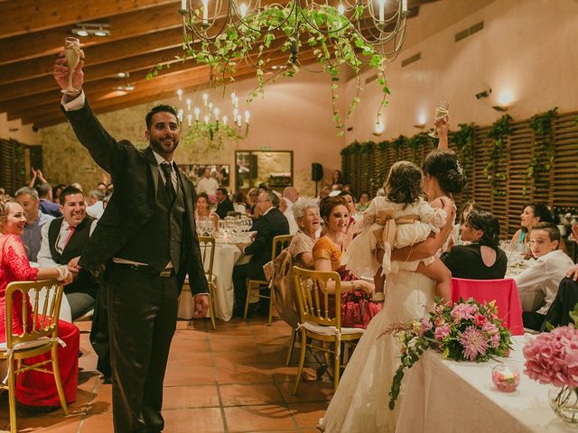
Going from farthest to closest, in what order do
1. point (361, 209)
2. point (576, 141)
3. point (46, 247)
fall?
point (361, 209) → point (576, 141) → point (46, 247)

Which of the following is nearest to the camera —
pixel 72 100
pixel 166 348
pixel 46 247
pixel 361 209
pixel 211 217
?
pixel 72 100

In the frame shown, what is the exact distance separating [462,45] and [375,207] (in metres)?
7.76

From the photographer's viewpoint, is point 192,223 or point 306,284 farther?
point 306,284

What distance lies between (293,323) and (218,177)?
11.8m

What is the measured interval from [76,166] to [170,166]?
14.0 m

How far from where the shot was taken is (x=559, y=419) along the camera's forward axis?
60.3 inches

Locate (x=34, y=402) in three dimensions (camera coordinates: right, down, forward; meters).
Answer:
(-1.67, 1.23, 3.62)

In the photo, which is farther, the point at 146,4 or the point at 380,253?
the point at 146,4

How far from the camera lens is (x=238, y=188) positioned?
16.3m

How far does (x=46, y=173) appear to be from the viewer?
15484mm

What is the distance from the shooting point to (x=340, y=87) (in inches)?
688

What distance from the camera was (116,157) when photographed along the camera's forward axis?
97.2 inches

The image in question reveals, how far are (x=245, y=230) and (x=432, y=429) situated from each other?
17.4ft

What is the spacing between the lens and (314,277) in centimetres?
362

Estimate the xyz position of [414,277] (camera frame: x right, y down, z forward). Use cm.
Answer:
(67, 33, 294)

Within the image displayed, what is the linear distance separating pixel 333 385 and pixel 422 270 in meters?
1.59

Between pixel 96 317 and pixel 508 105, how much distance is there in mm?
6609

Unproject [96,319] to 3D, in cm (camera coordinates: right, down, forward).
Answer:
(-148, 80, 424)

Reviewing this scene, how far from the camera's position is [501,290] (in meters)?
3.31

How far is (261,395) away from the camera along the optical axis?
13.0ft

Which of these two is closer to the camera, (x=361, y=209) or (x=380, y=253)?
(x=380, y=253)

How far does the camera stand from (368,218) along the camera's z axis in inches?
116
